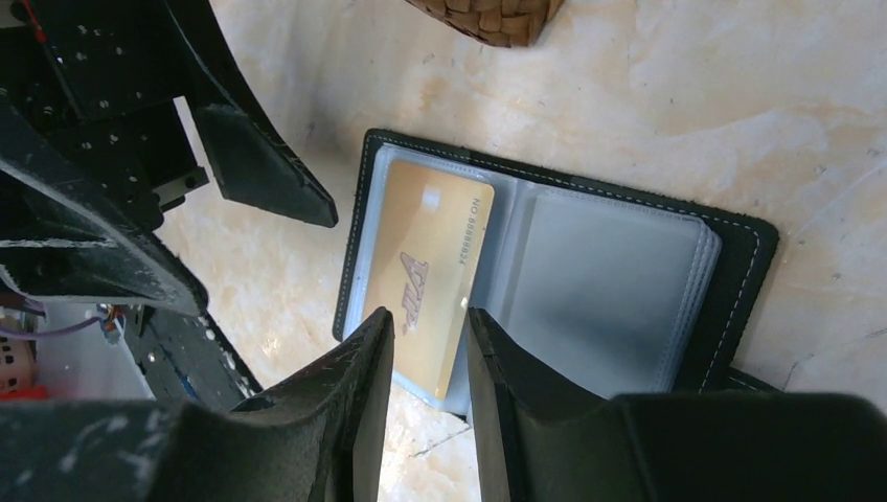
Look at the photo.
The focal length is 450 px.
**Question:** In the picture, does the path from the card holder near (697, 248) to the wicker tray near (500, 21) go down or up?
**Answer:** Up.

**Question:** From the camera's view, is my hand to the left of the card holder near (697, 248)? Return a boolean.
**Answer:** True

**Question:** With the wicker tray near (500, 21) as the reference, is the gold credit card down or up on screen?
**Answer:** Down.

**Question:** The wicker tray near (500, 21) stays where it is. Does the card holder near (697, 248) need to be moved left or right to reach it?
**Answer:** Left.

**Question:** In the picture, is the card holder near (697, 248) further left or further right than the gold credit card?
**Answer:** Right.

